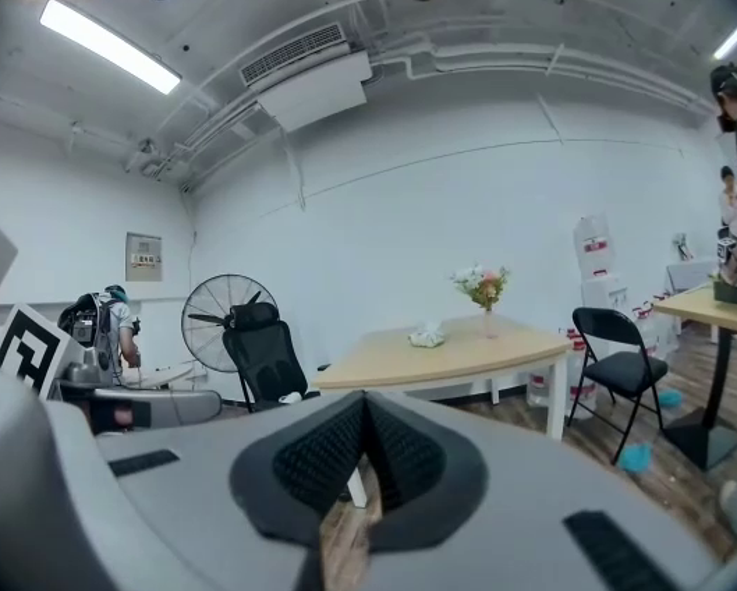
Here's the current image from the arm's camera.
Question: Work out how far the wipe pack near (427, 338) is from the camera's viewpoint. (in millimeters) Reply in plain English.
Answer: From where the picture was taken, the wipe pack near (427, 338) is about 980 mm away.

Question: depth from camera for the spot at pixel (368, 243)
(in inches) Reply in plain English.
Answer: The range from the camera to the spot at pixel (368, 243) is 68.8 in.

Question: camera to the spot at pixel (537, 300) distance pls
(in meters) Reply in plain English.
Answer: From the viewpoint of this photo, the spot at pixel (537, 300) is 1.409 m away.

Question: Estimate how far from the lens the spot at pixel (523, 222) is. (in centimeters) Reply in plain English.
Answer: Measured from the camera, the spot at pixel (523, 222) is 142.0 cm away.

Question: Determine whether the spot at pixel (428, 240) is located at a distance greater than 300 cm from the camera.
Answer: No.

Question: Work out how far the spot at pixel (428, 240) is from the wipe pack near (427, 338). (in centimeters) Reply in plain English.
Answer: As the crow flies, the spot at pixel (428, 240) to the wipe pack near (427, 338) is 93.7 cm.

